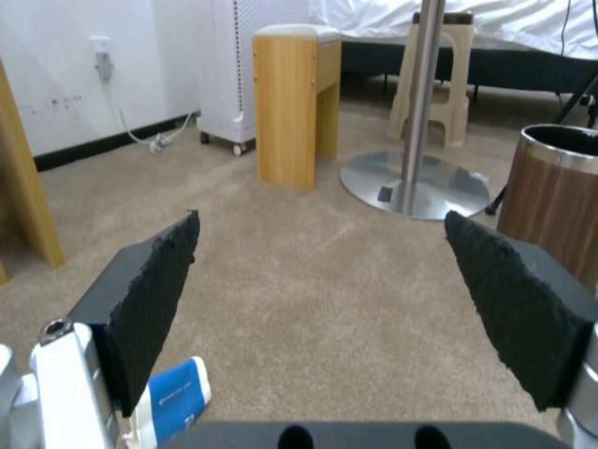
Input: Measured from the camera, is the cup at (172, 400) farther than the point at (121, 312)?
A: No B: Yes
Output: B
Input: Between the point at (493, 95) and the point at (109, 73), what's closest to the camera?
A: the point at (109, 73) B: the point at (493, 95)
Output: A
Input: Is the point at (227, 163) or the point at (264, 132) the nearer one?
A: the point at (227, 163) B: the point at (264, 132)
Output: B
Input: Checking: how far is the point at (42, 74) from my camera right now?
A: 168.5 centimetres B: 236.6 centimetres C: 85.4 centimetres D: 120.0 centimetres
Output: D
